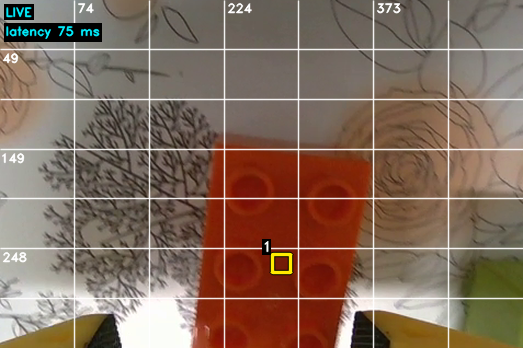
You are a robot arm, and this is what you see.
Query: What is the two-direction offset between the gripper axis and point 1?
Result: 0.9 centimeters to the right and 1.7 centimeters up.
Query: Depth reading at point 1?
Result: 8.8 centimeters.
